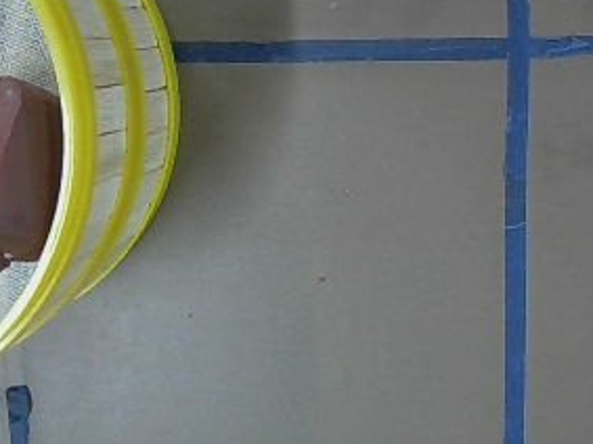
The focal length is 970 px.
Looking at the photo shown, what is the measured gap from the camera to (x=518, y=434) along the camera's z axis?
47.5 cm

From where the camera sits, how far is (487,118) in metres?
0.447

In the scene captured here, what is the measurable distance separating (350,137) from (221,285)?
0.096 metres

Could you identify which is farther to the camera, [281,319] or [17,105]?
[281,319]

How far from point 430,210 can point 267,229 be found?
0.079 metres

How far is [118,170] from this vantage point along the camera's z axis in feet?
1.269

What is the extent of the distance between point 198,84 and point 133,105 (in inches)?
2.76

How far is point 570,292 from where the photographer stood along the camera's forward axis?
45.7 centimetres

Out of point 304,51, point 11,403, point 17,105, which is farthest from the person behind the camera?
point 11,403

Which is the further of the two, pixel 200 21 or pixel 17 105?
pixel 200 21

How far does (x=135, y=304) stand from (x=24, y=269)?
9.9 centimetres

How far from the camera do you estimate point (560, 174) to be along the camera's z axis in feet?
1.465

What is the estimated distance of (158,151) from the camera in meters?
0.435

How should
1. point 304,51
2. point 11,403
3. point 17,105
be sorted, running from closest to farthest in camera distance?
point 17,105 < point 304,51 < point 11,403

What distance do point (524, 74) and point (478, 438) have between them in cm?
18.1

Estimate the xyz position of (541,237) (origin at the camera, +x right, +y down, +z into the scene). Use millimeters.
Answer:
(116, 8, 454)

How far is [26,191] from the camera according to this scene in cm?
37.5

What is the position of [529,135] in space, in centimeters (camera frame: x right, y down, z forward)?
(10.8, -4.1, 44.5)

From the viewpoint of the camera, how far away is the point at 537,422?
47.3cm

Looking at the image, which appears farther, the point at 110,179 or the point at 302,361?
the point at 302,361

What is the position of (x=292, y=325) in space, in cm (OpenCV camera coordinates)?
(-0.2, 5.1, 48.0)

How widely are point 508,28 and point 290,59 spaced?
10.2cm

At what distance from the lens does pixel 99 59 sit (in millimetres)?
368
